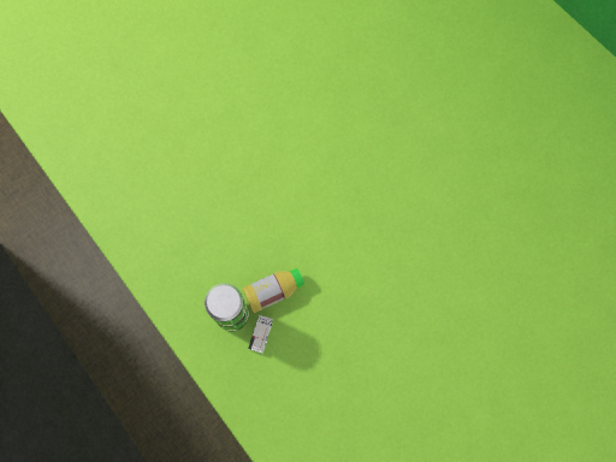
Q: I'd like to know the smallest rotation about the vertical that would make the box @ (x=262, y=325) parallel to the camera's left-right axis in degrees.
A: Roughly 73°.
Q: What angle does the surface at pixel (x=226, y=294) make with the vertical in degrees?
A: Roughly 89°.
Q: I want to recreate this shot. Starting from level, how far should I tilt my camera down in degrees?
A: Roughly 72°.
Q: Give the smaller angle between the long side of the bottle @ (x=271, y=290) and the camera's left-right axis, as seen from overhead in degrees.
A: Roughly 26°.
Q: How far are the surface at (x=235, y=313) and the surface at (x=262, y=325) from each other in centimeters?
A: Roughly 12 cm.
